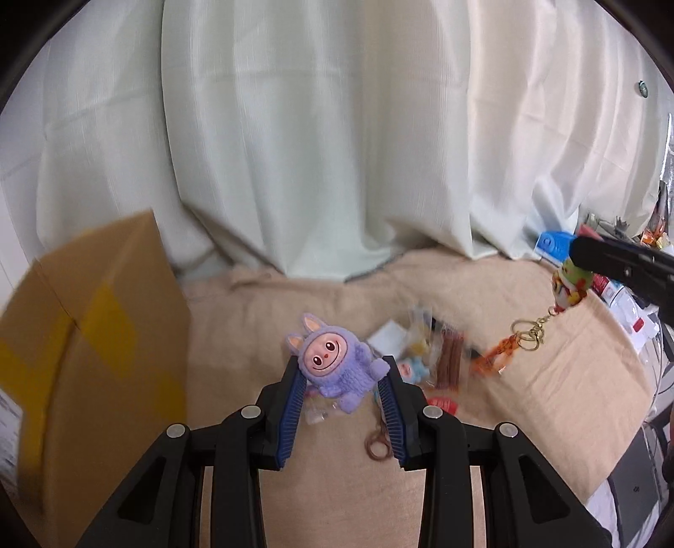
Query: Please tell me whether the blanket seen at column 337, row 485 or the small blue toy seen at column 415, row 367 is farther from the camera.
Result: the small blue toy
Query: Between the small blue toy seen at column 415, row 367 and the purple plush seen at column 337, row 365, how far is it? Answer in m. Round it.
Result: 0.18 m
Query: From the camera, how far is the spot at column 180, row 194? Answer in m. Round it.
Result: 0.26 m
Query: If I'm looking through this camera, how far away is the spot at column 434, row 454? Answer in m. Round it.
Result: 0.06 m
